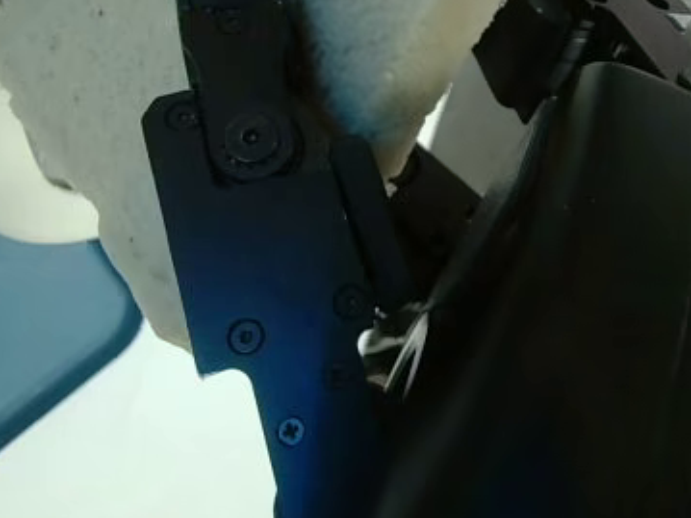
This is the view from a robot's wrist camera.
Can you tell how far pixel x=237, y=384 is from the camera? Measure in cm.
It's about 54.8 cm away.
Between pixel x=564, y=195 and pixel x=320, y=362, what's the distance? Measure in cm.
Roughly 3.5 cm in a straight line.
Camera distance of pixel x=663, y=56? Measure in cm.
It's 8.7 cm away.
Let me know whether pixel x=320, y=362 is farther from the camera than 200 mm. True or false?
false
